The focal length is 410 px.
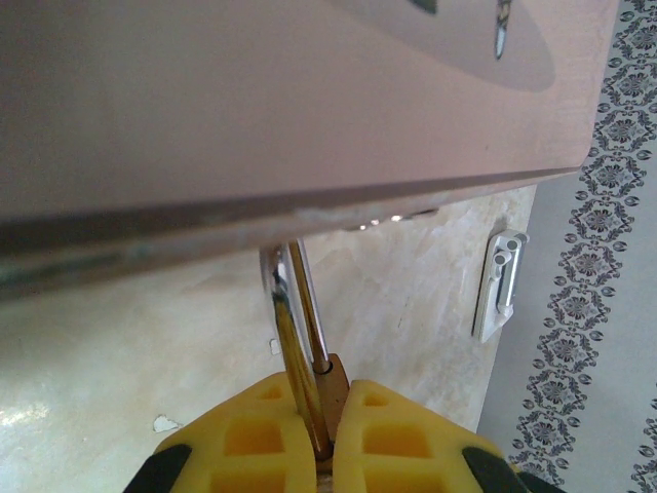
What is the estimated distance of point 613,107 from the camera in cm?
52.9

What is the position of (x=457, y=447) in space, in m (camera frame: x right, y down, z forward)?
(0.021, 0.031, 0.062)

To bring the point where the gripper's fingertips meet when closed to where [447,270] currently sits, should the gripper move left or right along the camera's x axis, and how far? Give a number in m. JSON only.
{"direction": "right", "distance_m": 0.095}

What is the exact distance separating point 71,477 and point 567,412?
23.68 inches

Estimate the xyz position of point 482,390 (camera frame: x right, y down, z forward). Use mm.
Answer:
(206, 180, 512)

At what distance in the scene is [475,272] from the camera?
369mm

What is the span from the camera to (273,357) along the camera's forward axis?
0.17 metres

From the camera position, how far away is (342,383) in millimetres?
86

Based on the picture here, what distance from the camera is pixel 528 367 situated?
1.850ft

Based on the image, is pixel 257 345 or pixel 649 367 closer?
pixel 257 345

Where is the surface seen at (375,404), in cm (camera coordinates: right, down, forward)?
(1.0, 3.0, 7.7)

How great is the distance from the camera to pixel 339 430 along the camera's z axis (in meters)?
0.07

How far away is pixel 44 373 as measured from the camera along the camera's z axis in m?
0.10

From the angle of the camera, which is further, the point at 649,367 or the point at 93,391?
the point at 649,367

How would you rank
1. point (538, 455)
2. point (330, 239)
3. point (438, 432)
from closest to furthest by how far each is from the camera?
1. point (438, 432)
2. point (330, 239)
3. point (538, 455)

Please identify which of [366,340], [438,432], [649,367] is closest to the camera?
[438,432]

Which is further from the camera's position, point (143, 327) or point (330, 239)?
point (330, 239)

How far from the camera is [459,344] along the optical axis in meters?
0.38

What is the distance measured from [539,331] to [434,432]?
1.889 ft

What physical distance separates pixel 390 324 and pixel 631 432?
1.500 feet

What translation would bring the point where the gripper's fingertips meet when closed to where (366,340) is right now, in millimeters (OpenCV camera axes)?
(25, 17, 134)

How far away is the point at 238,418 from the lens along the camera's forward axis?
7.2 centimetres

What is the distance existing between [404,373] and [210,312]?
7.44 inches

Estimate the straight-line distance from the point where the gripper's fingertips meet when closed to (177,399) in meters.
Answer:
0.06

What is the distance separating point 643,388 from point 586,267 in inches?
6.24

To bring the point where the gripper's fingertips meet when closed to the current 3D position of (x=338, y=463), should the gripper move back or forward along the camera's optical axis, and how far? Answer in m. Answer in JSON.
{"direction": "back", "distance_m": 0.035}

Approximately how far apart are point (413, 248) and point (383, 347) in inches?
2.52
